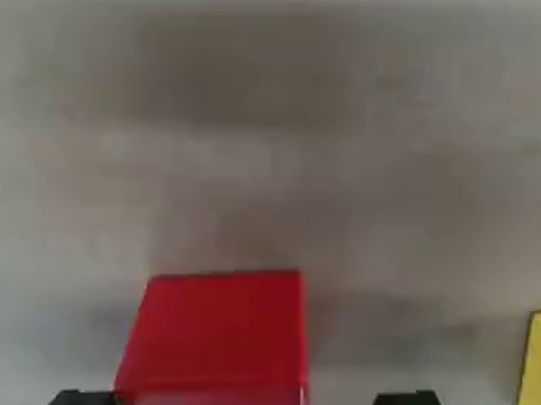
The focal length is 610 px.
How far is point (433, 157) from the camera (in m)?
0.173
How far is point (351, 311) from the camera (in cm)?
19.9
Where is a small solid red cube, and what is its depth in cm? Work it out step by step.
Pixel: (213, 374)
Endpoints: (118, 394), (307, 384)
Apparent span = √((307 - 118)² + (394 - 384)²) = 189 px
Physical span ≈ 4.6 cm
Distance from the camera = focal length · physical span / apparent span = 610 · 4.6 / 189 = 14.8 cm
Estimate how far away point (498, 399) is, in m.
0.218
